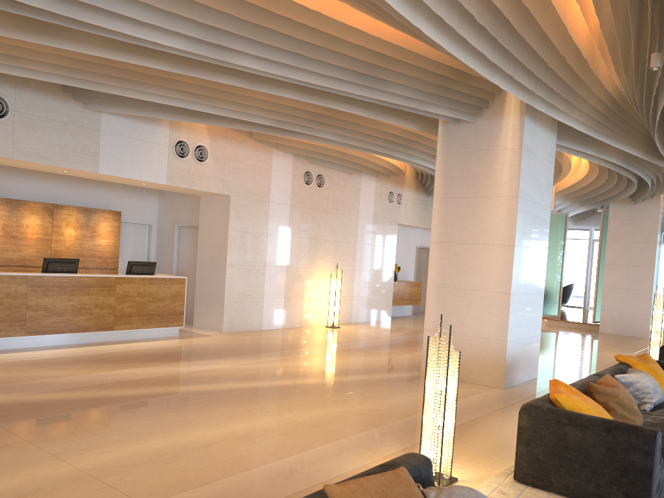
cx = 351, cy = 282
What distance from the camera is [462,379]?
783cm

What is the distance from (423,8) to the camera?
4.80 meters

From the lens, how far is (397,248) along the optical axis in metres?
16.4

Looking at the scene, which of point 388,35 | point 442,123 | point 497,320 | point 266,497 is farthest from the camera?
point 442,123

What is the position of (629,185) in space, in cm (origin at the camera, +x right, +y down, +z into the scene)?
(659, -231, 1366)

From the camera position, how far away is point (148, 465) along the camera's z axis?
407 cm

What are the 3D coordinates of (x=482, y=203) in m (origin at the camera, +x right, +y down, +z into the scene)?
(1.75, -1.05, 7.68)

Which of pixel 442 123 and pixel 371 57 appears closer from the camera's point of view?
pixel 371 57

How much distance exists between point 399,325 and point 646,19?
8651 mm

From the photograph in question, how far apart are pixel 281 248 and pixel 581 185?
8.33 m

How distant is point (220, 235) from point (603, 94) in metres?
6.91

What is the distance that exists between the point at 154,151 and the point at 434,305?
17.2 ft

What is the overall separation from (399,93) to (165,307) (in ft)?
18.0

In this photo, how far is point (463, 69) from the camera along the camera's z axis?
6.94 metres

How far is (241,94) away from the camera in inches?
322

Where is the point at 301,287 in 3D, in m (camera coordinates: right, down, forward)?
(-1.11, 0.12, 12.54)

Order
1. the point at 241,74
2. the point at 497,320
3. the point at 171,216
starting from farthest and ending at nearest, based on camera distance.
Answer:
the point at 171,216 > the point at 497,320 > the point at 241,74

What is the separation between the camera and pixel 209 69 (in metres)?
6.54

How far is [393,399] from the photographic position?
6.52 meters

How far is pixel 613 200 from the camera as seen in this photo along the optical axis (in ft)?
49.4

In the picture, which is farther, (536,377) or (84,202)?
(84,202)

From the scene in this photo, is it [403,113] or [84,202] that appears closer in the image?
[403,113]

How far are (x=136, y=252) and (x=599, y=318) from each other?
1254 cm
